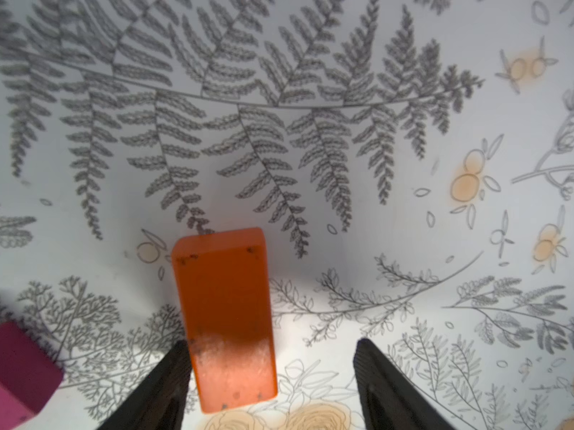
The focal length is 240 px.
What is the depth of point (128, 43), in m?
0.069
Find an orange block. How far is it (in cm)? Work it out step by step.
Location: (220, 263)
Endpoints: (185, 326), (270, 315)
Apparent size = √((270 − 185)² + (326 − 315)²) = 86 px
True size ≈ 2.8 cm
Depth = focal length × true size ÷ apparent size = 240 × 2.8 ÷ 86 = 7.8 cm
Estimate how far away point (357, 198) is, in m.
0.093
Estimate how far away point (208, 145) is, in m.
0.080
